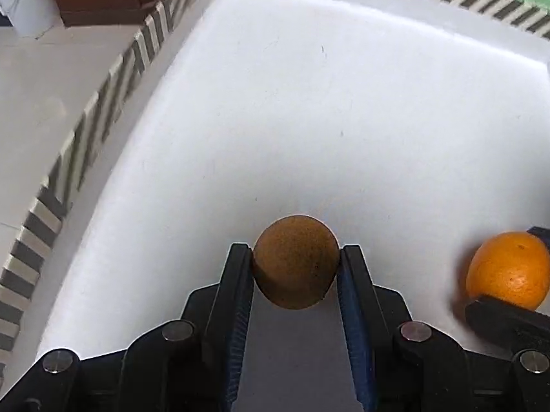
If the brown round fruit at column 295, row 270 slid into the orange at column 510, row 270, which way would the orange at column 510, row 270 get knocked from the camera's view, left or right?
Answer: right
If the brown round fruit at column 295, row 270 started tipping sideways toward the orange at column 510, row 270, which side of the brown round fruit at column 295, row 270, right or left as the camera sees it, would need a brace?
Answer: right
